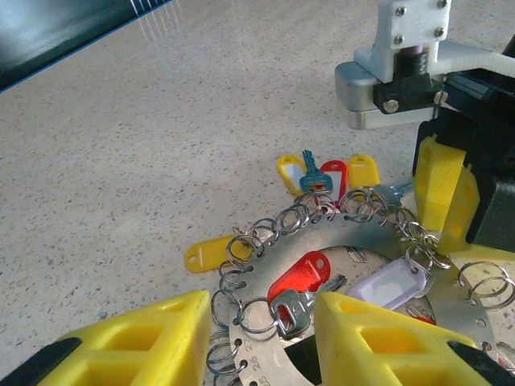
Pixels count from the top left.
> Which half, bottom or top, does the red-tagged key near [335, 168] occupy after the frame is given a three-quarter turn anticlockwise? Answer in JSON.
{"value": "bottom"}
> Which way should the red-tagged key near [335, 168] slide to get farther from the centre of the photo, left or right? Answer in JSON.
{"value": "right"}
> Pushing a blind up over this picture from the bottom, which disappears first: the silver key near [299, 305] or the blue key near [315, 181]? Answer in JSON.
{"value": "the silver key"}
